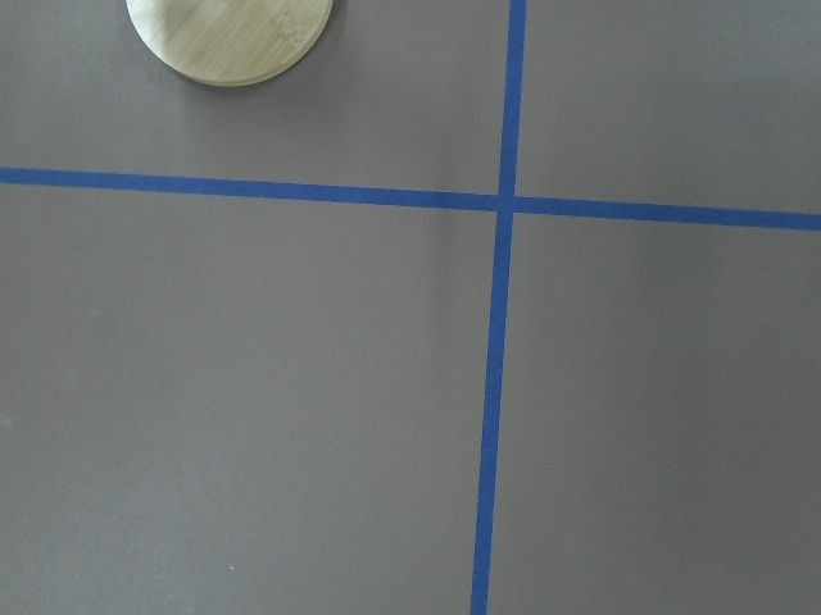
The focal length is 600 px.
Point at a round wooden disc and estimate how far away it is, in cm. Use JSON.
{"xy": [232, 39], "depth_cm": 35.4}
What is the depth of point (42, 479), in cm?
37.1
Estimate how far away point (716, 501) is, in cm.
35.8
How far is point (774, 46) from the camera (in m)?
0.356
